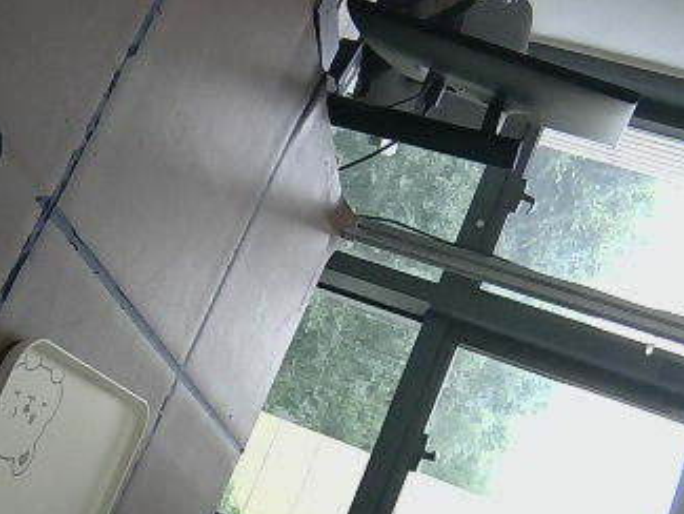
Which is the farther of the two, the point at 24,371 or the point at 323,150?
the point at 323,150

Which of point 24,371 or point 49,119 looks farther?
point 24,371

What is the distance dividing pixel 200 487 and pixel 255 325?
228 mm

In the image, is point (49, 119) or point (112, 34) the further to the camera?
point (112, 34)

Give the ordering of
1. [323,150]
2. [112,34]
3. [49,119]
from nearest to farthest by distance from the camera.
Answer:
1. [49,119]
2. [112,34]
3. [323,150]

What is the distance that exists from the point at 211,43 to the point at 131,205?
164 mm

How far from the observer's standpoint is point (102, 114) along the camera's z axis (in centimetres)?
70.7

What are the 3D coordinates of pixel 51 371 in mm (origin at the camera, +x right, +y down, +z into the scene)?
(-227, 89, 744)

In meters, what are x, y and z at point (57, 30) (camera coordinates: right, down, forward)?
(-0.179, -0.143, 0.618)

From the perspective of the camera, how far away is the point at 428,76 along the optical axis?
4.159ft

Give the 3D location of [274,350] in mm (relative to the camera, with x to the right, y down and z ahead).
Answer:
(-97, 135, 1405)

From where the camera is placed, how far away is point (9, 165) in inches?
23.92

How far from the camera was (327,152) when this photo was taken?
133.5 centimetres

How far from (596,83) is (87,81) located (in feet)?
1.89

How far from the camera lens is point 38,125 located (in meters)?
0.63

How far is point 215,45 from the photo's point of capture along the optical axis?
868 mm

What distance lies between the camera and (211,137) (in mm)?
923

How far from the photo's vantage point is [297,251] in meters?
1.36

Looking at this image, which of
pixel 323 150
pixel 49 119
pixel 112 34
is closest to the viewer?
pixel 49 119

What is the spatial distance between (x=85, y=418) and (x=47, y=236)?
0.22 m

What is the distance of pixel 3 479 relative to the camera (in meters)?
0.72

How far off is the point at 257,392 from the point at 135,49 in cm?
74.6

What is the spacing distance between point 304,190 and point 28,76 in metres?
0.69
